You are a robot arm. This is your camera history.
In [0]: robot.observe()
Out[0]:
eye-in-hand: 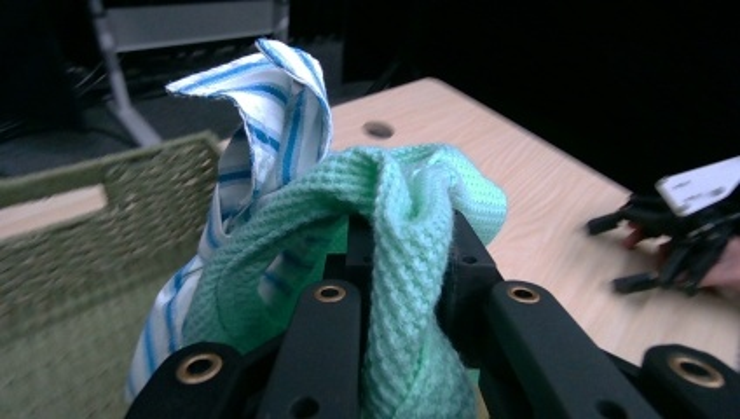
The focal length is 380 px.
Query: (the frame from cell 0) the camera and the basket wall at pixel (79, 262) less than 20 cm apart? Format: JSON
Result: {"result": false}
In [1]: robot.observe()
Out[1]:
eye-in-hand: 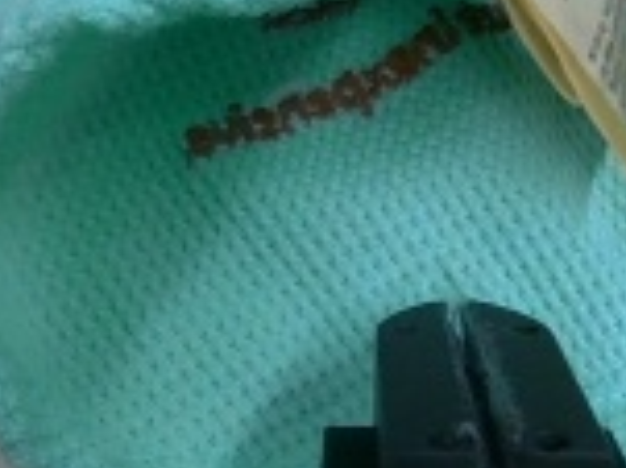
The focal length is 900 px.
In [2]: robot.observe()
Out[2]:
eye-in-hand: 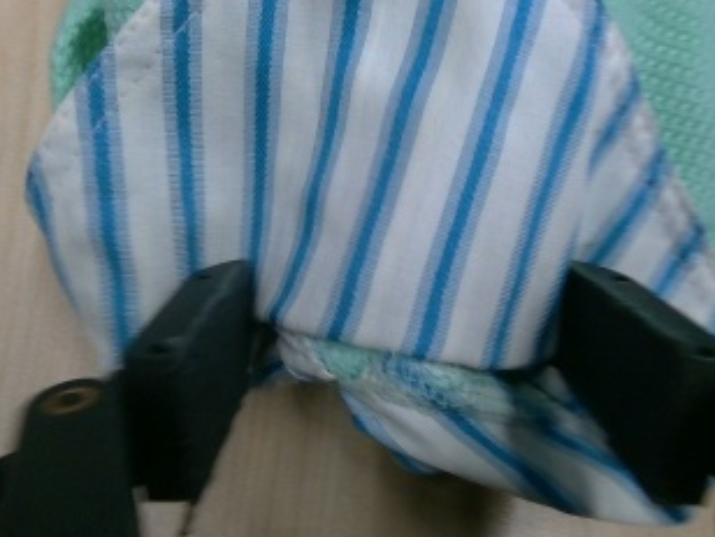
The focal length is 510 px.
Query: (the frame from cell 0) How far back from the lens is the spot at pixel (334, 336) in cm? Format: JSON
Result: {"result_cm": 6.1}
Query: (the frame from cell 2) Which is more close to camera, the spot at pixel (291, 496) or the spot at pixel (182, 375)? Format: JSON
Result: {"result": "spot at pixel (182, 375)"}
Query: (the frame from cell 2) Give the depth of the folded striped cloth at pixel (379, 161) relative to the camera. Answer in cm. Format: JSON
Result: {"result_cm": 7.9}
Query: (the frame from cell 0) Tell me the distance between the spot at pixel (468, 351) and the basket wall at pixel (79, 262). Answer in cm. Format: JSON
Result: {"result_cm": 34.9}
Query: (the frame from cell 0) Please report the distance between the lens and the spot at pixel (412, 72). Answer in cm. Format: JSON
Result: {"result_cm": 170.0}
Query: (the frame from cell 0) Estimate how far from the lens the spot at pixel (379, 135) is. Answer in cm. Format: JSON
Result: {"result_cm": 59.1}
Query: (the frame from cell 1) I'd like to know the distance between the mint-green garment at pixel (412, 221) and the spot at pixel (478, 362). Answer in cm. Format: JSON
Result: {"result_cm": 2.2}
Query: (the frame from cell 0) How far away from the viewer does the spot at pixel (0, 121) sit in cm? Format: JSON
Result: {"result_cm": 141.6}
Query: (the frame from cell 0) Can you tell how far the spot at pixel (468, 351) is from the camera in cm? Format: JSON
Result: {"result_cm": 8.4}
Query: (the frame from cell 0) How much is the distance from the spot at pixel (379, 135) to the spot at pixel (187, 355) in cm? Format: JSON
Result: {"result_cm": 55.2}
